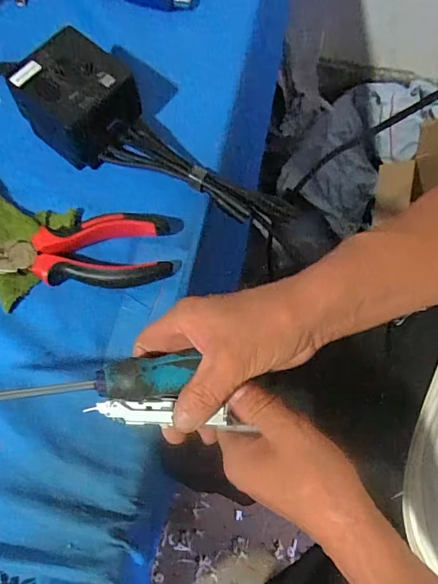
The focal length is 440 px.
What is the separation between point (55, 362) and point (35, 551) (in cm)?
13.8

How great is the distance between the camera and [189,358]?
0.278m

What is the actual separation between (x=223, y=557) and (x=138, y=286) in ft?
2.321

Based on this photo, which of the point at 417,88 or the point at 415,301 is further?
the point at 417,88

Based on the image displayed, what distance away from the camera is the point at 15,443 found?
30.3 centimetres

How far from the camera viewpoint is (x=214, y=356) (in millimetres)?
261

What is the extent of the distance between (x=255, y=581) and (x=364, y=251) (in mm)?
777

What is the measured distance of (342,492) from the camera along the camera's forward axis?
22.4 centimetres

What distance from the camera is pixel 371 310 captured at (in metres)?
0.298

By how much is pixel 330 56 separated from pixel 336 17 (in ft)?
0.212

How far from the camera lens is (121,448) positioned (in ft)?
0.989

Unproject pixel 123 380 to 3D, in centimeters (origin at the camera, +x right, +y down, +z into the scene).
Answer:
(-6.0, 6.0, 26.9)

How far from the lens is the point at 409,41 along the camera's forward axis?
90.6 centimetres

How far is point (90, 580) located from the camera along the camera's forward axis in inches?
9.99

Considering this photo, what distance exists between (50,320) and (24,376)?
5.0 centimetres

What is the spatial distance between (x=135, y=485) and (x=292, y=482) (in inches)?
4.71

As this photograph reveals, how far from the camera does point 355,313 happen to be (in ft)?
0.959

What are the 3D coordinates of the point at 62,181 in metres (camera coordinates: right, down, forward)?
(-0.135, -0.083, 0.417)

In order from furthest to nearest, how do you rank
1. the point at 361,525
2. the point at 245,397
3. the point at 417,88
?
the point at 417,88 > the point at 245,397 > the point at 361,525

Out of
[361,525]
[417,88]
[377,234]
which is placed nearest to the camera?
[361,525]

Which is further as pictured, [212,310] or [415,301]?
[415,301]

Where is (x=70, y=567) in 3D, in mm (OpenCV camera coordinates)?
(-101, 189, 258)
